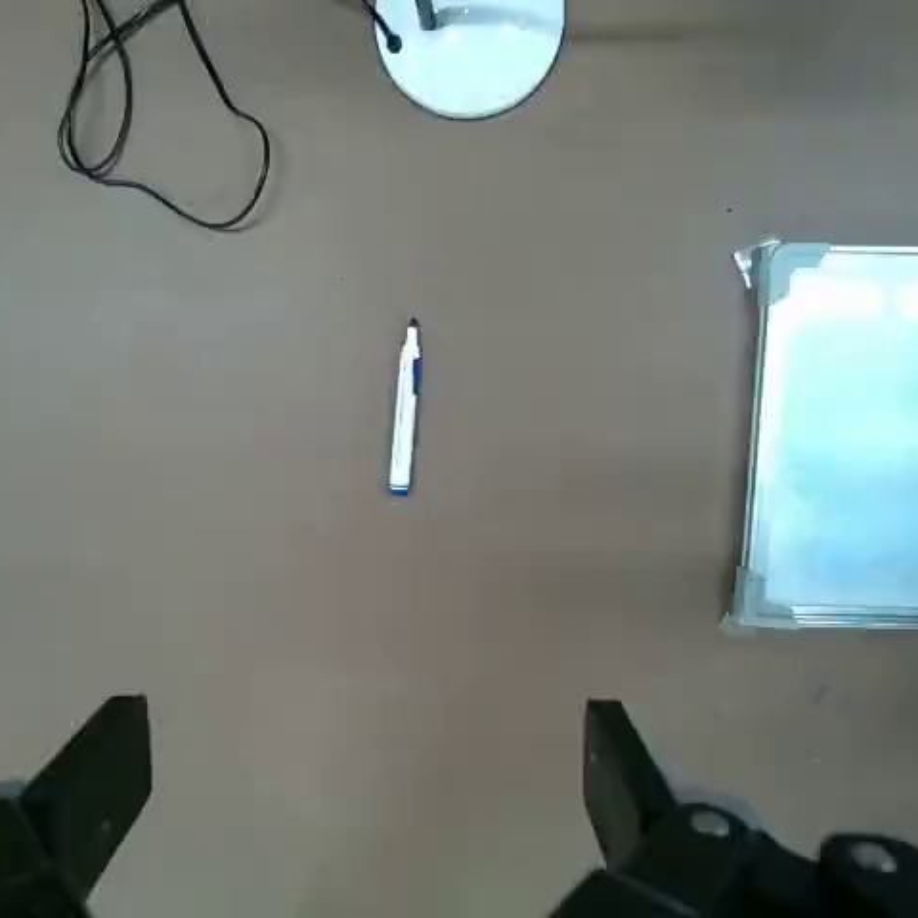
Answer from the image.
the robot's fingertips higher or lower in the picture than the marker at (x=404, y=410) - Lower.
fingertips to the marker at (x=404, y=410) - 435 mm.
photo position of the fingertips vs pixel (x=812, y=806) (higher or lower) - Higher.
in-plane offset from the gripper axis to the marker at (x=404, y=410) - Left by 4 mm / up by 43 mm.
